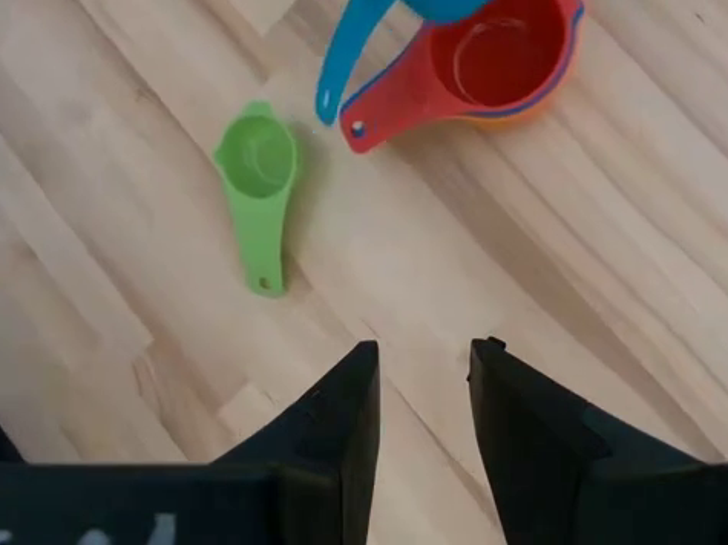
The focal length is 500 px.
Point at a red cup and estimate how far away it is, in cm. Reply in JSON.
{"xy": [480, 66], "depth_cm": 31.5}
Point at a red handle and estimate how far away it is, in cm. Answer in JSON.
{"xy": [405, 100], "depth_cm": 28.1}
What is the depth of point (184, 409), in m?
0.408
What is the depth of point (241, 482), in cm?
3.4
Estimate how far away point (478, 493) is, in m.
0.348
